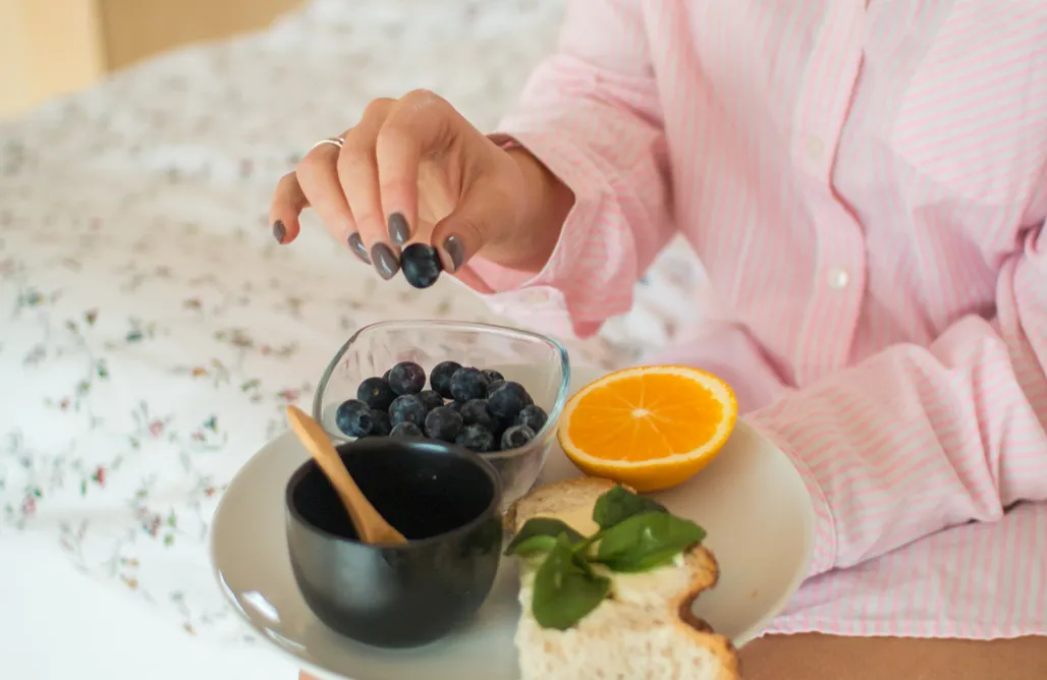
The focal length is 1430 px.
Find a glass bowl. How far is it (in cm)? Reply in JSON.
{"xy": [469, 351], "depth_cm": 64.7}
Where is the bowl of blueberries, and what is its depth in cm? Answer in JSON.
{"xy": [451, 391], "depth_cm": 60.4}
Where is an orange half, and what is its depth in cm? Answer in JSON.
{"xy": [647, 425], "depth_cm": 61.9}
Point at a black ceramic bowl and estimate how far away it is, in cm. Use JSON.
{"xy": [408, 569], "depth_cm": 50.3}
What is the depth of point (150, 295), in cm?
92.5
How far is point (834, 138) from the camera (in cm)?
75.1
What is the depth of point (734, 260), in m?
0.83
